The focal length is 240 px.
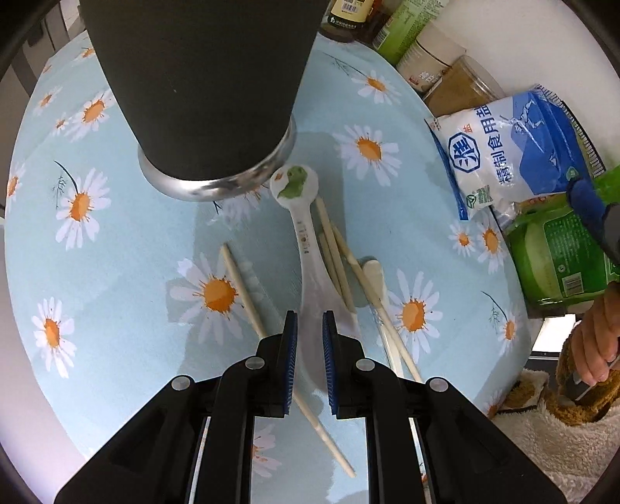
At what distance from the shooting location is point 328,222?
155 millimetres

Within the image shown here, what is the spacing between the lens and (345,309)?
14.1 cm

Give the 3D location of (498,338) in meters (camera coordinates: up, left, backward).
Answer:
(-0.084, -0.198, -0.187)

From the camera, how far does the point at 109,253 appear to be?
115 millimetres

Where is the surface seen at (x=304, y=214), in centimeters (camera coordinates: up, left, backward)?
(2.7, 0.4, -14.2)

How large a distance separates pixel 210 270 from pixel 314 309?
0.215 ft

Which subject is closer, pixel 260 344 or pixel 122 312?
pixel 260 344

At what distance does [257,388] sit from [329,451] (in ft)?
0.373

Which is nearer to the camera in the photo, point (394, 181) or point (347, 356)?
point (347, 356)

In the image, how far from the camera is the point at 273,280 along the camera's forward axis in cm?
14.1

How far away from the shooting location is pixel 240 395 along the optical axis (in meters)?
0.062

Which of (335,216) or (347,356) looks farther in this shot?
(335,216)

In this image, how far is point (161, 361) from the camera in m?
0.115

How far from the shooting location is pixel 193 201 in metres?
0.136

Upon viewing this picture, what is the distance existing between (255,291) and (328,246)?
54 mm

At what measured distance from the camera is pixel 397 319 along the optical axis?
0.158 metres

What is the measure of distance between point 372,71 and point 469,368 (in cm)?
32.5
